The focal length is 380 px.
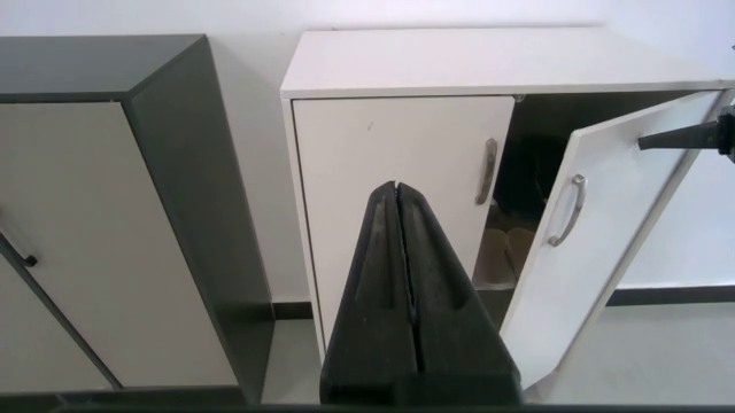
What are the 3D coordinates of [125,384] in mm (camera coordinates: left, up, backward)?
(471, -342, -731)

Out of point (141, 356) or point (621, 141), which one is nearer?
point (621, 141)

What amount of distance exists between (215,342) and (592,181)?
63.7cm

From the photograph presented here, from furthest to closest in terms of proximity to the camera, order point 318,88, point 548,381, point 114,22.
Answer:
point 548,381
point 114,22
point 318,88

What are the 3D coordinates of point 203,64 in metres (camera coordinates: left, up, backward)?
(0.256, 0.231, -0.590)

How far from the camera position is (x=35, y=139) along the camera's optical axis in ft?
1.35

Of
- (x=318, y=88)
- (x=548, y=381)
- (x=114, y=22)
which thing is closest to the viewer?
(x=318, y=88)

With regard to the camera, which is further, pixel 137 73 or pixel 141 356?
pixel 141 356

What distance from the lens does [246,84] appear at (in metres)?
0.65

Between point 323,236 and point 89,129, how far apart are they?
292mm

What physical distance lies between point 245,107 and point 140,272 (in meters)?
0.32

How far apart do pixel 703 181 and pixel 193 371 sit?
3.788 feet

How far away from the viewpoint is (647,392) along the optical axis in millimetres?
903

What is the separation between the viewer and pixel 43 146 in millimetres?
415

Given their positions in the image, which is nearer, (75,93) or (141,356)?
(75,93)

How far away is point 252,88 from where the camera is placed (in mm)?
651

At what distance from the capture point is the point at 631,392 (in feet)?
2.96

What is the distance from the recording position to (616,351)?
0.98m

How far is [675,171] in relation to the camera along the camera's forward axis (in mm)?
556

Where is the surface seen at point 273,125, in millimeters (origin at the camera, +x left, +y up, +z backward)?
(170, 157, -693)

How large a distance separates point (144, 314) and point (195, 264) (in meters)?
0.14

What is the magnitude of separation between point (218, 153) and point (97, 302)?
30.1 centimetres

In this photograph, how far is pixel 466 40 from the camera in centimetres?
53.5
